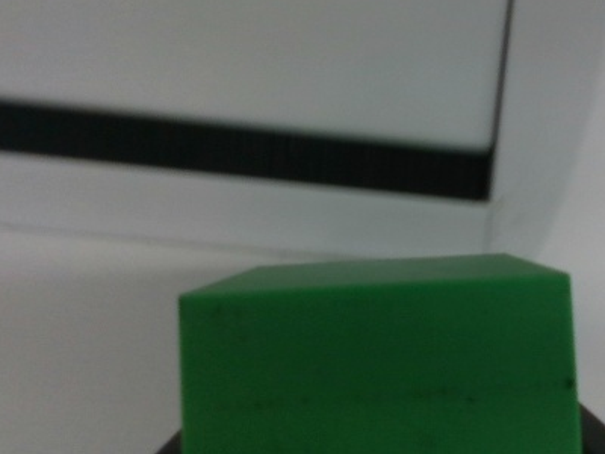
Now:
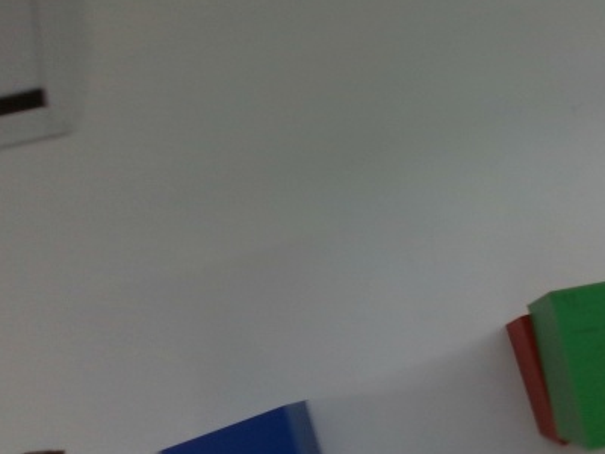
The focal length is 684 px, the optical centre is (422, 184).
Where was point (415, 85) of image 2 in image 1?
out of view
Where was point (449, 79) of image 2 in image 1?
out of view
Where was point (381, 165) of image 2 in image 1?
out of view
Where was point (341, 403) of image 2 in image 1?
out of view
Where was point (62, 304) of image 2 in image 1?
out of view
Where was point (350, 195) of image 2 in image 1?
out of view
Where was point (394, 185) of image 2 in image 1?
out of view
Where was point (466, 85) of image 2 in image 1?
out of view
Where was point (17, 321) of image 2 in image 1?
out of view
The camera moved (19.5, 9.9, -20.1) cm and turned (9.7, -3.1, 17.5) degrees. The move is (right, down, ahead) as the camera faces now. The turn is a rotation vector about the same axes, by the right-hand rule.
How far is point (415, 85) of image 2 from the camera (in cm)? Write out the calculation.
Same point in image 1: out of view, so can't triangulate
Depth ≈ 33.5 cm
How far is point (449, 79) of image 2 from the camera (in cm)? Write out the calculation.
Same point in image 1: out of view, so can't triangulate
Depth ≈ 33.4 cm
